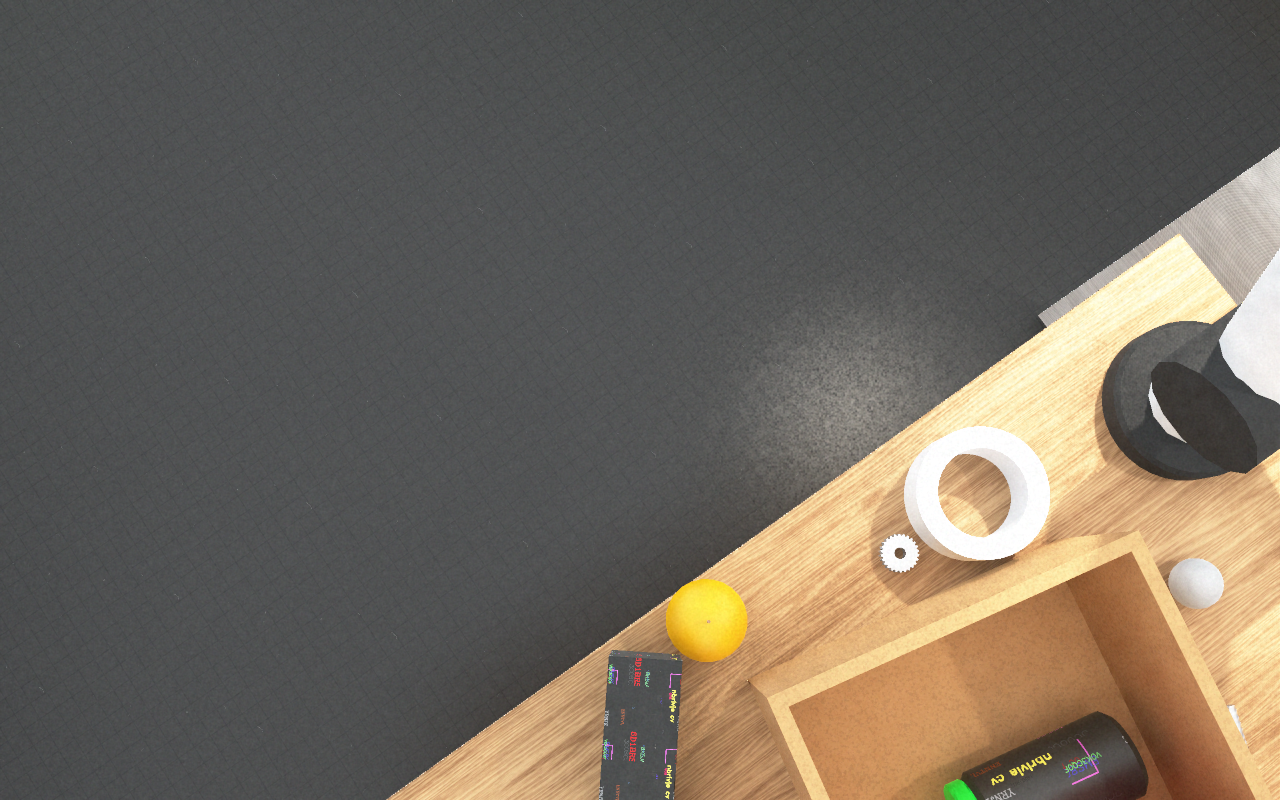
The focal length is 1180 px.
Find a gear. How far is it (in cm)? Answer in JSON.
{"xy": [907, 553], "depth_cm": 102.2}
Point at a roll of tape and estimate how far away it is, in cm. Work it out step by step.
Location: (1018, 478)
Opposite edges: (914, 527), (1041, 464)
Apparent span = √((1041 − 914)² + (527 − 464)²) = 142 px
Real span ≈ 11.9 cm
Depth = focal length × real span ÷ apparent span = 1180 × 11.9 ÷ 142 = 98.9 cm
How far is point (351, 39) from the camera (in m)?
1.84
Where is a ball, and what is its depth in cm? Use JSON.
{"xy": [1196, 583], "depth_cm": 98.7}
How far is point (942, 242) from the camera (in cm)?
178.8
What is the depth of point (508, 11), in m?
1.85
